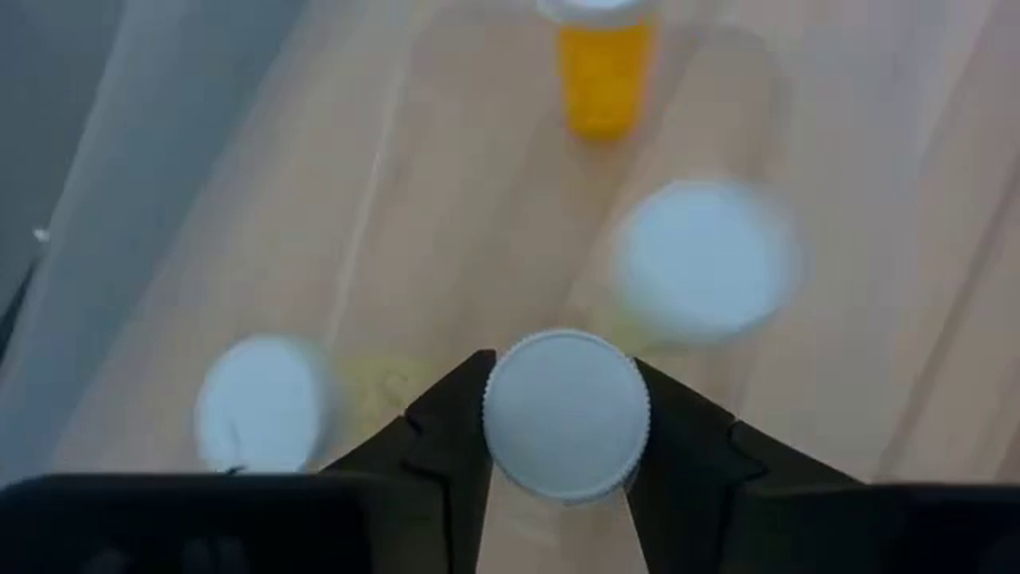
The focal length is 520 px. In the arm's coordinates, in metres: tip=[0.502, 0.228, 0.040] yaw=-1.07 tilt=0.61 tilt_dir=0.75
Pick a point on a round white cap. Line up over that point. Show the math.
Round white cap: at (568, 416)
Spot straight below the gripper: (561, 381)
Offset right in the image: about 0.004 m
Offset up in the image: about -0.008 m
Image right, in the arm's axes = (cos(yaw), sin(yaw)) = (cos(-1.07), sin(-1.07)) = (0.480, -0.877)
Image up, in the arm's axes = (-sin(yaw), cos(yaw)) = (0.877, 0.480)
Move = offset right * image right + offset up * image up = 0.004 * (0.480, -0.877) + (-0.008) * (0.877, 0.480) = (-0.005, -0.007) m
Goal = tip + move = (0.502, 0.228) + (-0.005, -0.007) = (0.497, 0.221) m
Distance to move = sqrt((-0.005)^2 + (-0.007)^2) = 0.009 m
Lined up before the move (within 0.02 m)? 0.009 < 0.02, so yes
